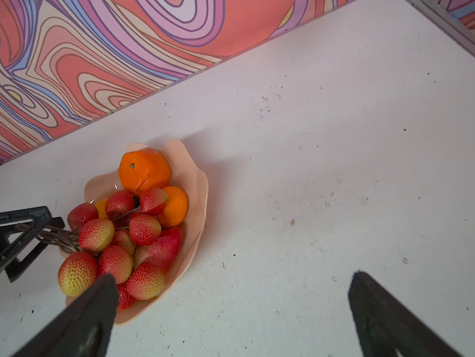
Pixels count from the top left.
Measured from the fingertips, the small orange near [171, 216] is 28.8 cm away.
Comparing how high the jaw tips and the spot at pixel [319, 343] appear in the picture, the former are higher.
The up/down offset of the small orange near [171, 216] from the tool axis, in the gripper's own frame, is 16.6 cm down.
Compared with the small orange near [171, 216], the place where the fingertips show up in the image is lower.
